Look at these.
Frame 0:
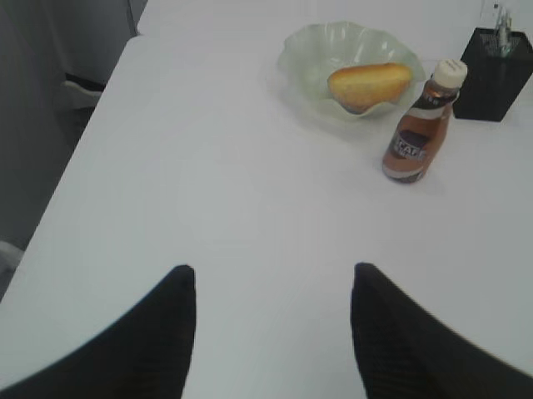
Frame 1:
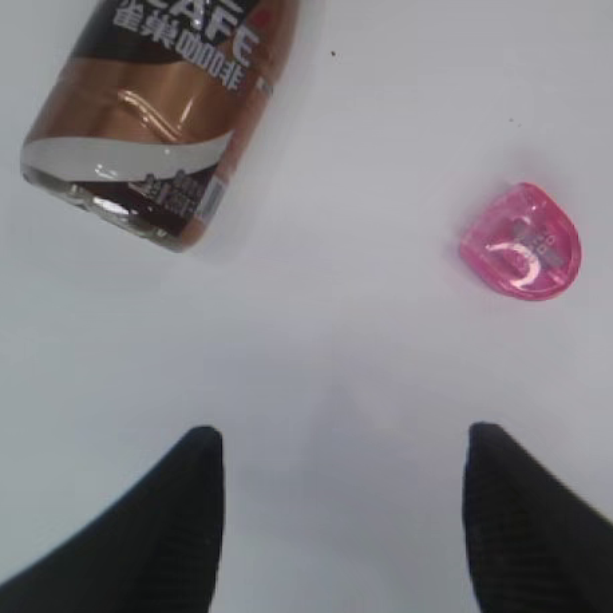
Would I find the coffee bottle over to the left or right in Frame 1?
Left
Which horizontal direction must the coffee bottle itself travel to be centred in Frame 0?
Left
